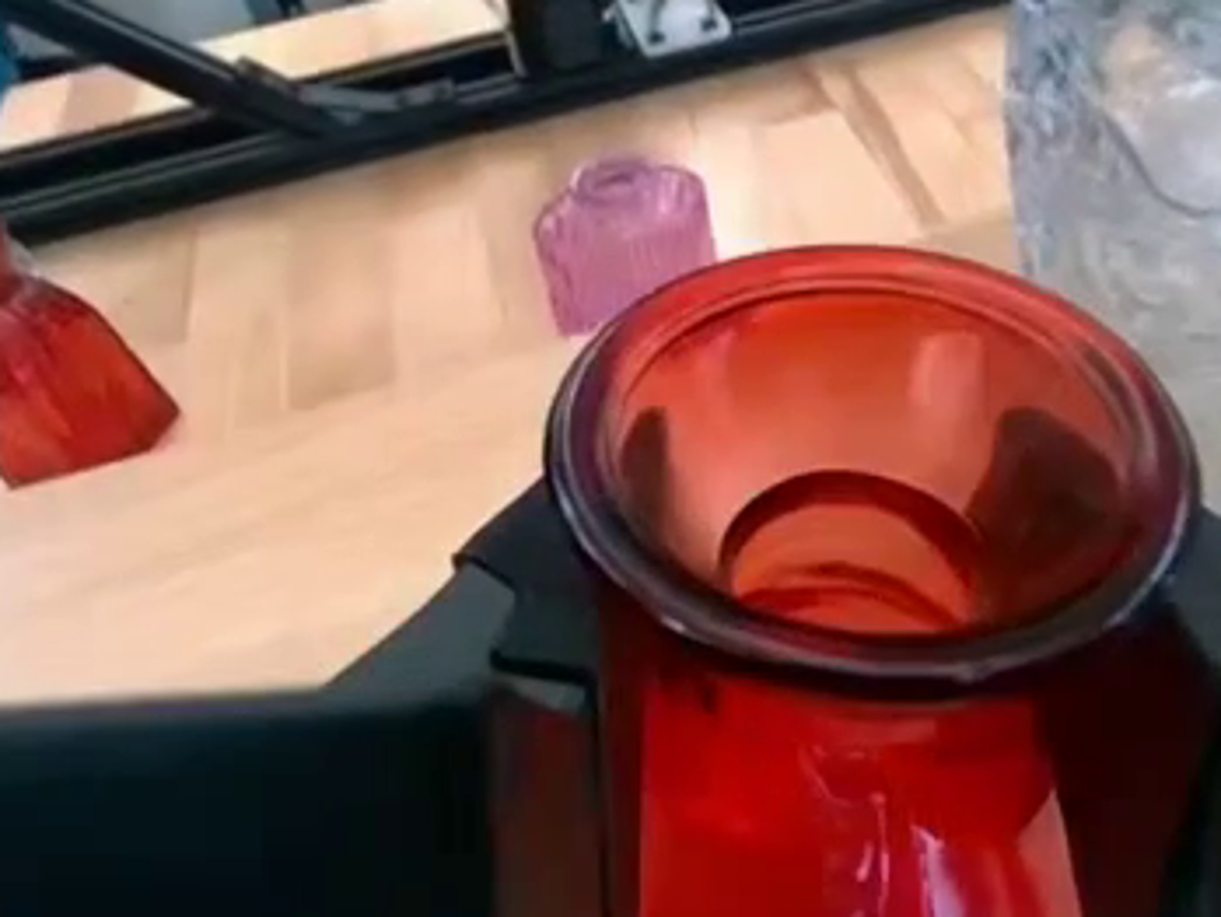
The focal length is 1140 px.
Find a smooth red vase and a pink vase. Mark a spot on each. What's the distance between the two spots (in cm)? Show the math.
Smooth red vase: at (869, 449), depth ≈ 11.2 cm
Pink vase: at (620, 232), depth ≈ 42.1 cm
Difference across the image ≈ 6.3 cm
Depth difference = 42.1 - 11.2 = 30.9 cm
Straight-line distance = √(difference across the image² + depth difference²) = √(6.3² + 30.9²) = 31.5 cm
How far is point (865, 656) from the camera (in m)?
0.07
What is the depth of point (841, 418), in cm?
11.0
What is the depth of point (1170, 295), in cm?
14.7
